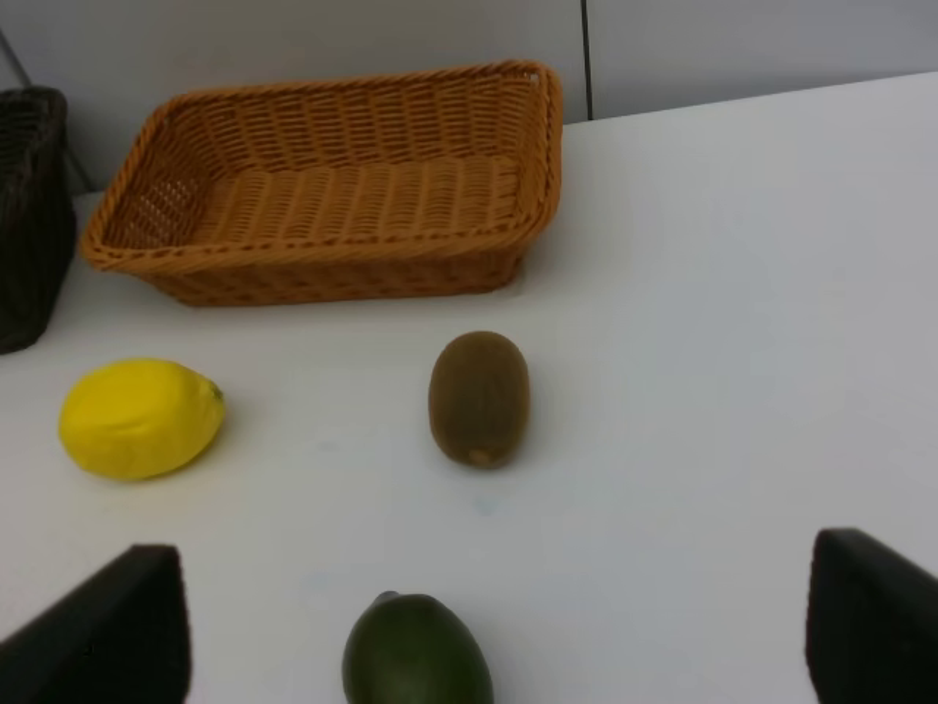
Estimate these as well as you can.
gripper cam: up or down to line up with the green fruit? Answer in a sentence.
Aiming the end effector at the green fruit requires, in the camera image, a move down.

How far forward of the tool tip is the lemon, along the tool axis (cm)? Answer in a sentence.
The forward offset of the lemon from the gripper's fingertips along the approach axis is 30.6 cm.

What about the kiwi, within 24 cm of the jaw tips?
no

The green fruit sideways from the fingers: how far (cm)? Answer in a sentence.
The left/right displacement of the green fruit relative to the tool tip is 2.2 cm to the left.

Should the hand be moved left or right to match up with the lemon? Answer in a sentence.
Horizontally, the lemon is offset from the gripper to the left.

